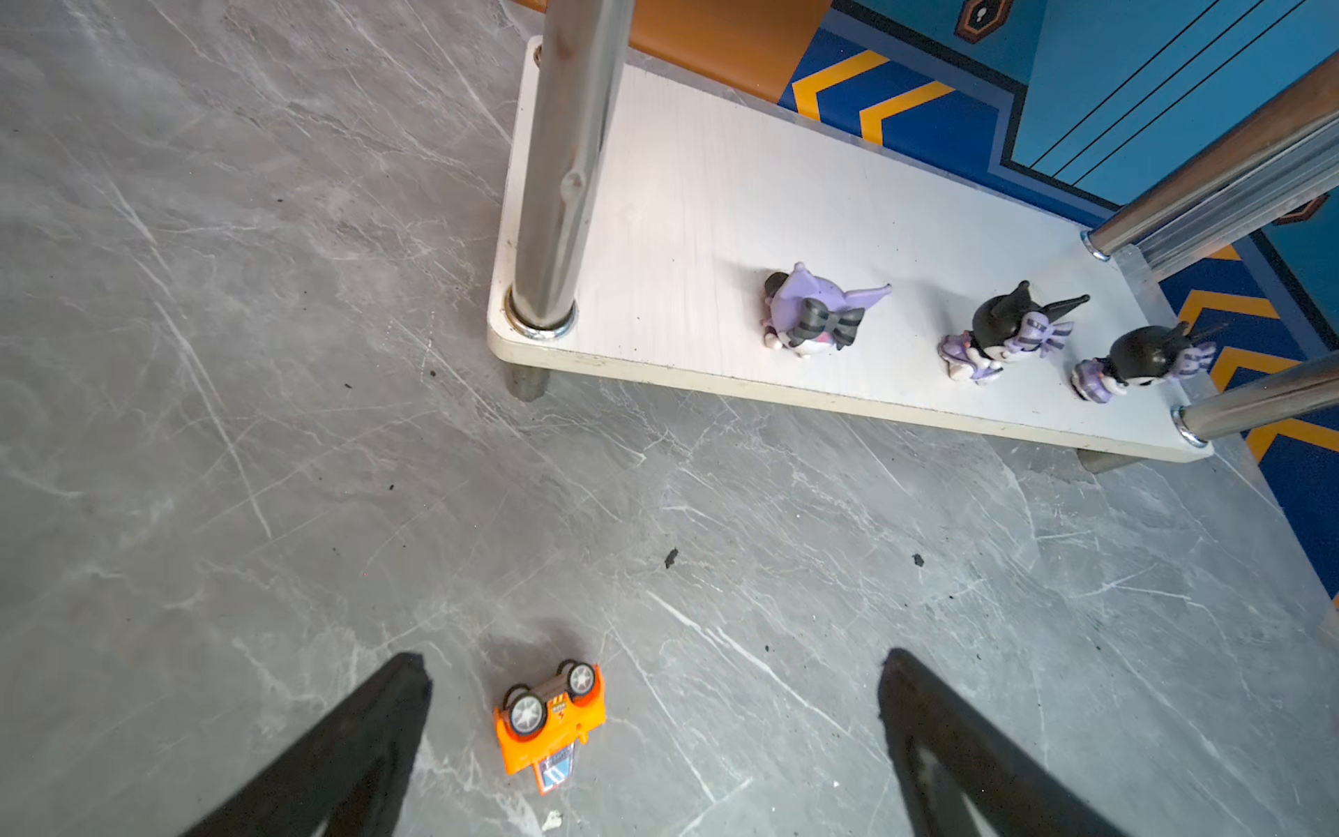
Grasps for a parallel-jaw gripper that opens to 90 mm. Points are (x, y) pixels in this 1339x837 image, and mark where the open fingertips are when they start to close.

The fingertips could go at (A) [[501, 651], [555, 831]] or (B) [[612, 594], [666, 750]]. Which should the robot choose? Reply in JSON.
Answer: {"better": "A", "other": "misses"}

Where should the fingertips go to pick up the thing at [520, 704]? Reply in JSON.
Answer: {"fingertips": [[531, 650], [576, 799]]}

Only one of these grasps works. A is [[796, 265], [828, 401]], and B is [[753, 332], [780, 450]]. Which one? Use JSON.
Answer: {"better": "A", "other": "misses"}

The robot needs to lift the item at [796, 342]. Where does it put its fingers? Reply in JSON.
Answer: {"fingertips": [[763, 277], [817, 389]]}

